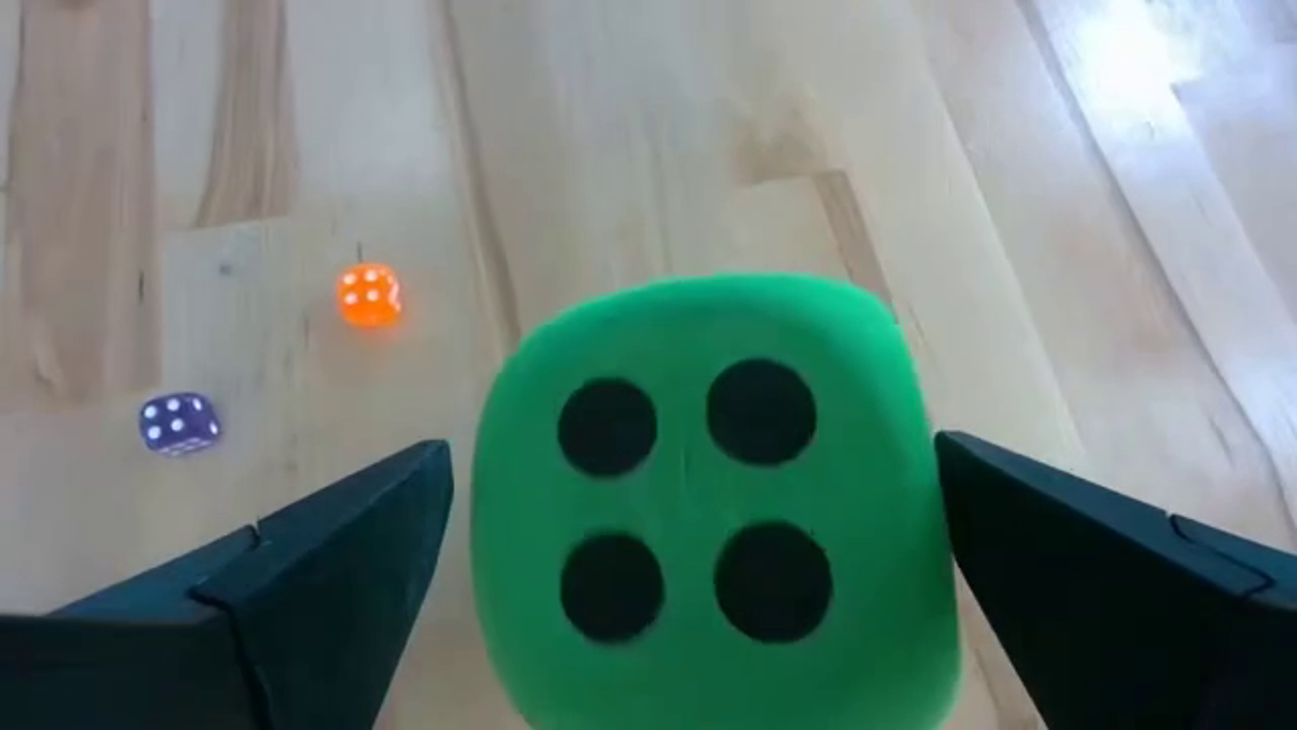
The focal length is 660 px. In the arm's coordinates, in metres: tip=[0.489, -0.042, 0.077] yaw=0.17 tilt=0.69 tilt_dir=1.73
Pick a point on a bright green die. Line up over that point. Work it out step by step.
Bright green die: at (714, 578)
Spot straight below the gripper: (709, 471)
Offset right in the image: about 0.000 m
Offset up in the image: about -0.017 m
Image right, in the arm's axes = (cos(yaw), sin(yaw)) = (cos(0.17), sin(0.17)) = (0.986, 0.169)
Image up, in the arm's axes = (-sin(yaw), cos(yaw)) = (-0.169, 0.986)
Move = offset right * image right + offset up * image up = 0.000 * (0.986, 0.169) + (-0.017) * (-0.169, 0.986) = (0.003, -0.017) m
Goal = tip + move = (0.489, -0.042) + (0.003, -0.017) = (0.492, -0.059) m
Distance to move = sqrt(0.003^2 + (-0.017)^2) = 0.017 m
Lined up to begin with (within 0.02 m)? 0.017 < 0.02, so yes
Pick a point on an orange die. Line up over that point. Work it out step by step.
Orange die: at (367, 282)
Spot straight below the gripper: (709, 471)
Offset right in the image: about -0.090 m
Offset up in the image: about 0.062 m
Image right, in the arm's axes = (cos(yaw), sin(yaw)) = (cos(0.17), sin(0.17)) = (0.986, 0.169)
Image up, in the arm's axes = (-sin(yaw), cos(yaw)) = (-0.169, 0.986)
Move = offset right * image right + offset up * image up = -0.090 * (0.986, 0.169) + 0.062 * (-0.169, 0.986) = (-0.099, 0.046) m
Goal = tip + move = (0.489, -0.042) + (-0.099, 0.046) = (0.390, 0.004) m
Distance to move = sqrt((-0.099)^2 + 0.046^2) = 0.109 m
Lined up to begin with (within 0.02 m)? 0.109 >= 0.02, so no
